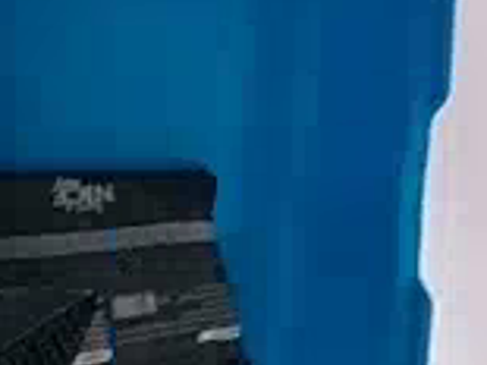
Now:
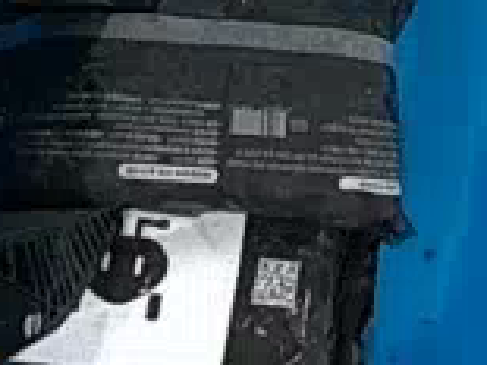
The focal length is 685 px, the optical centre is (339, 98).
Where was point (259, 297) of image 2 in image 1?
out of view
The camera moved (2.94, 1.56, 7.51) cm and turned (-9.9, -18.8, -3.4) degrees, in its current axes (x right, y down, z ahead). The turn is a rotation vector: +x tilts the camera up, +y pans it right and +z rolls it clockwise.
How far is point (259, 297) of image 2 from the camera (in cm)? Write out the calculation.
In image 1: out of view, so can't triangulate
Depth by eye ≈ 20.3 cm
